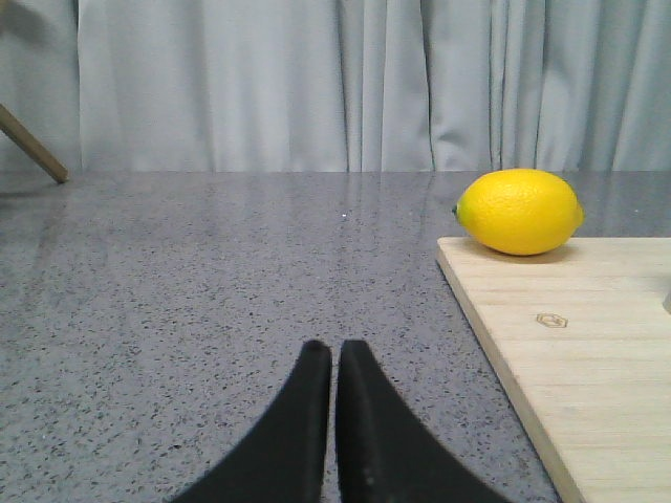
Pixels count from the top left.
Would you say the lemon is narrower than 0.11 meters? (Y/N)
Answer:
Y
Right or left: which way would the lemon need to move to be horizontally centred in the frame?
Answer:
Left
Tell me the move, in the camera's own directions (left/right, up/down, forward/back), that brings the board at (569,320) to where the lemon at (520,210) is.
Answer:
Left: 0.007 meters, then up: 0.066 meters, then forward: 0.059 meters
